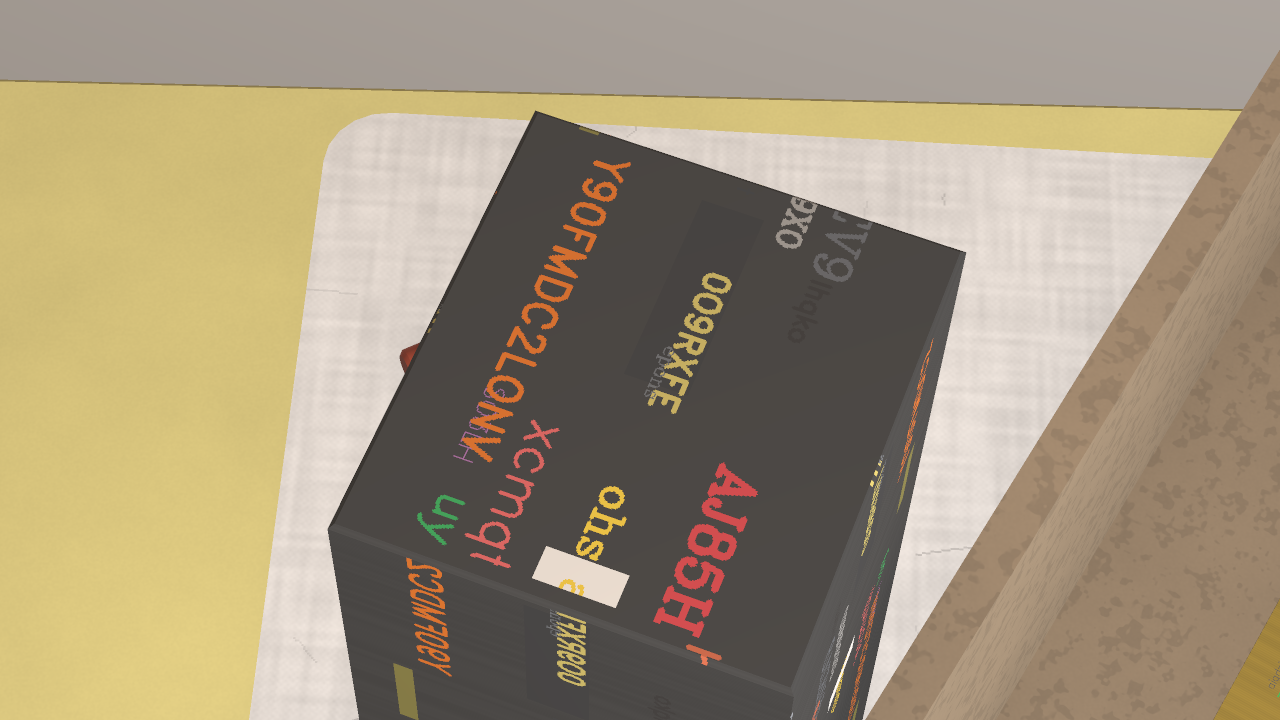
Question: Give me the range from the camera to the spot at [366, 330].
[A] 66 centimeters
[B] 38 centimeters
Answer: [A]

Question: Camera-to-spot at [966, 532] range?
[A] 164 centimeters
[B] 63 centimeters
[C] 102 centimeters
Answer: [B]

Question: The spot at [418, 356] and the spot at [966, 532]: distance?
[A] 35 centimeters
[B] 25 centimeters
Answer: [B]

Question: Quick sanity check: the spot at [418, 356] more than 93 centimeters out from the camera?
[A] Yes
[B] No
Answer: [B]

Question: depth check: the spot at [894, 685] beyond the spot at [348, 343]?
[A] No
[B] Yes
Answer: [A]

Question: What depth does the camera see the spot at [1231, 634] at?
[A] 62 centimeters
[B] 30 centimeters
Answer: [A]

Question: Estimate depth: the spot at [994, 534].
[A] 27 centimeters
[B] 14 centimeters
[C] 50 centimeters
Answer: [C]

Question: Find the distance between the spot at [348, 343] and the spot at [894, 685].
[A] 46 centimeters
[B] 21 centimeters
Answer: [B]

